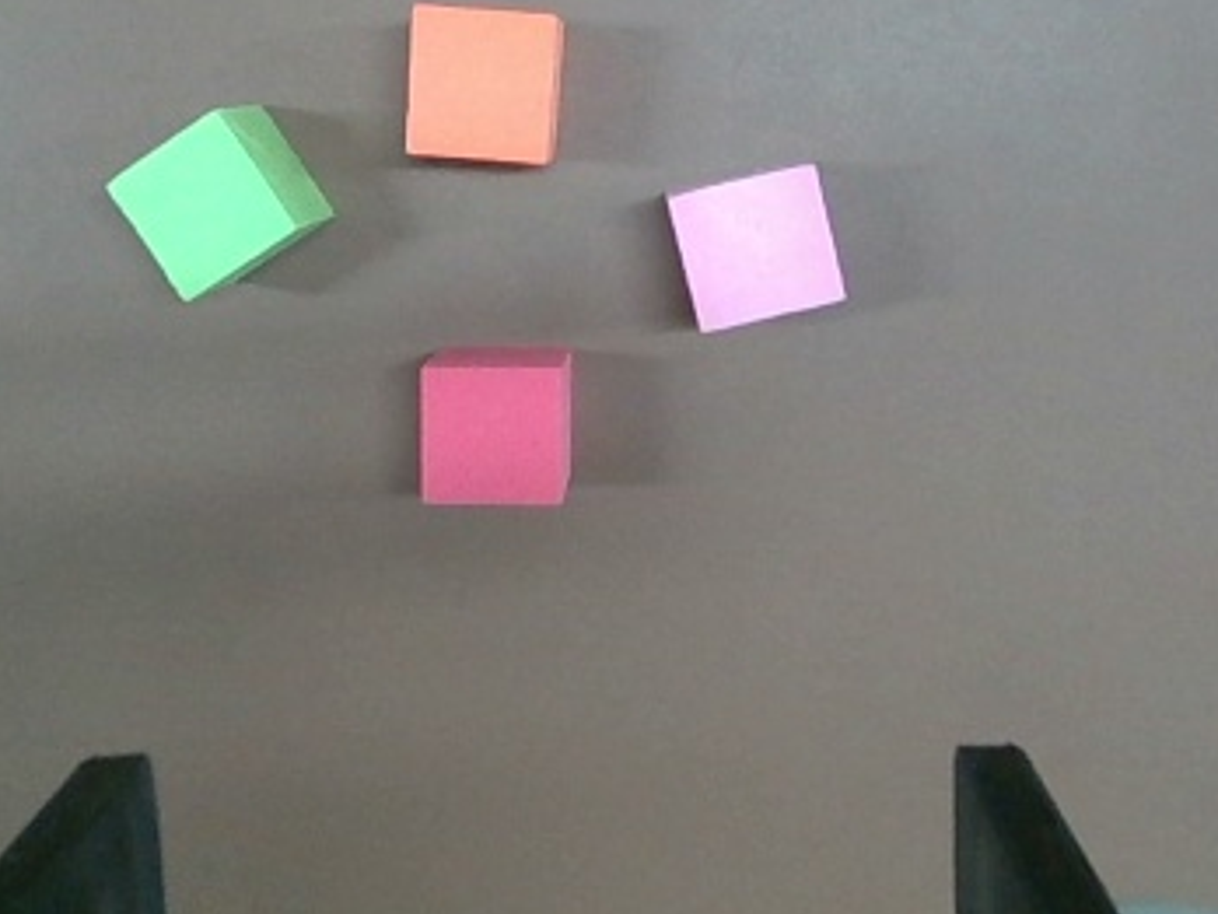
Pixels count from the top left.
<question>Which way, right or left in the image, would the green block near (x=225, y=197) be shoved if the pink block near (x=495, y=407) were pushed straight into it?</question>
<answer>left</answer>
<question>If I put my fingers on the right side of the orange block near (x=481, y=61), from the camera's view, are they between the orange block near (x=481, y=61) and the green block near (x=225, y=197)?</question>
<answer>no</answer>
